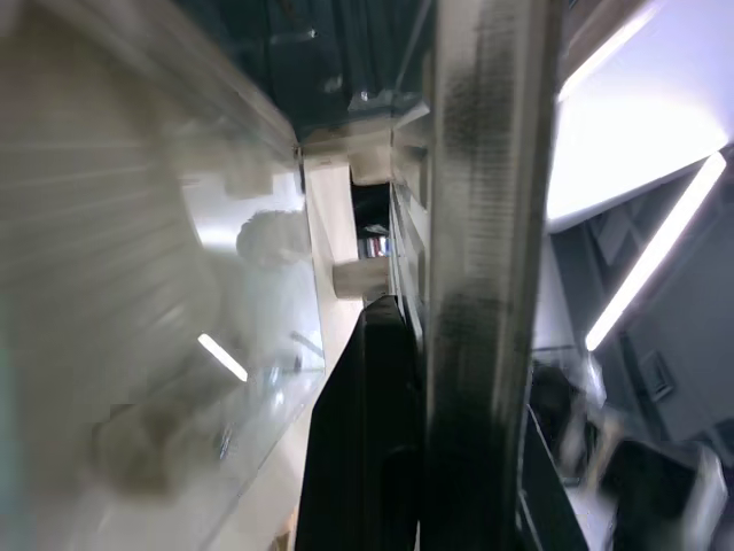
Can you tell if the point at x=708, y=497 is more than 0.45 m away from the camera? Return a boolean. -> False
Can you tell if the point at x=395, y=350 is more than 0.03 m away from the camera? Return a boolean. -> True
Can you tell if the point at x=689, y=493 is more than 0.1 m away from the camera? Return a boolean. -> True
Can you tell if the point at x=403, y=410 is more than 0.025 m away from the camera? Return a boolean. -> True
